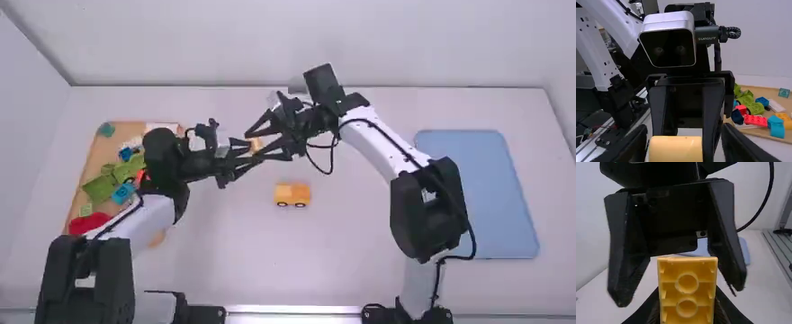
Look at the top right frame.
The estimated depth of the red studded brick at column 755, row 120 from the camera is 16 in.
